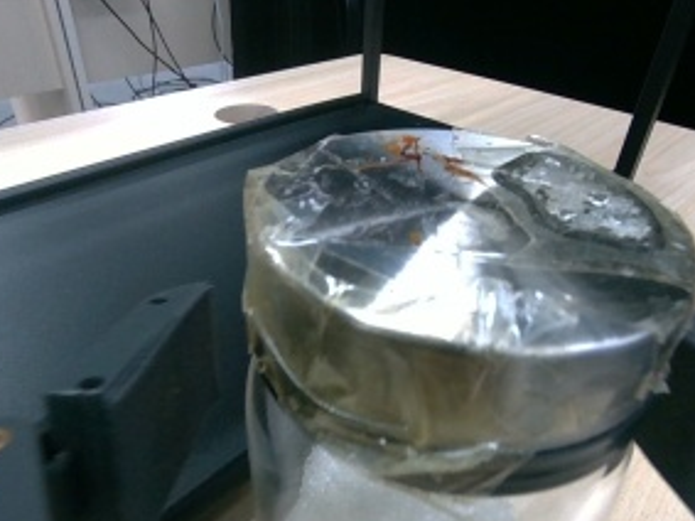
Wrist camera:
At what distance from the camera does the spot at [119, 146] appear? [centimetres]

38.0 centimetres.

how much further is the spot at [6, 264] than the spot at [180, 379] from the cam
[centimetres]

15.4 centimetres.

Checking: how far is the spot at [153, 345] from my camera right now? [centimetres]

7.6 centimetres.

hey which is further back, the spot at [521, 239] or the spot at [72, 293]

The spot at [72, 293].

